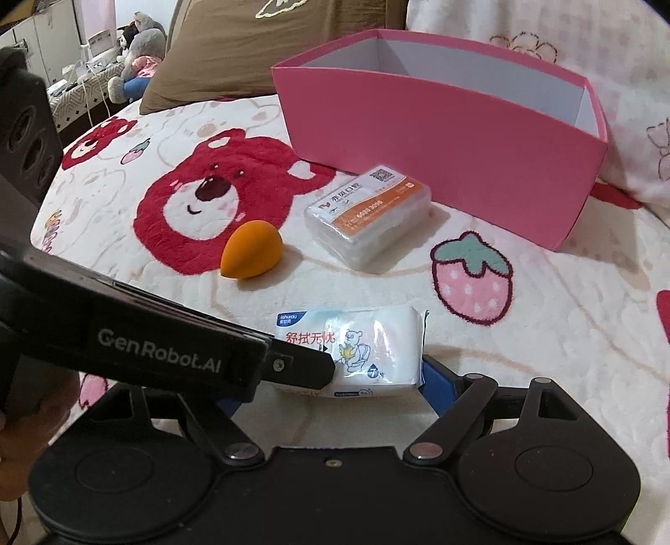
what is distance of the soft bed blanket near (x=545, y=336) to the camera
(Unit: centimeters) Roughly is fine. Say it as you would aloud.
Seventeen centimetres
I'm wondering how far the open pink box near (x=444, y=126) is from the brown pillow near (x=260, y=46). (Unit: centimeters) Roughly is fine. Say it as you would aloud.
Forty-three centimetres
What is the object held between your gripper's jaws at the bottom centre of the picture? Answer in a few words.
A small white soft packet
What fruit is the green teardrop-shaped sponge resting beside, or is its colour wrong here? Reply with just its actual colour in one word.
Orange
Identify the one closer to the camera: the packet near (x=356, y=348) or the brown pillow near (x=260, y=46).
The packet
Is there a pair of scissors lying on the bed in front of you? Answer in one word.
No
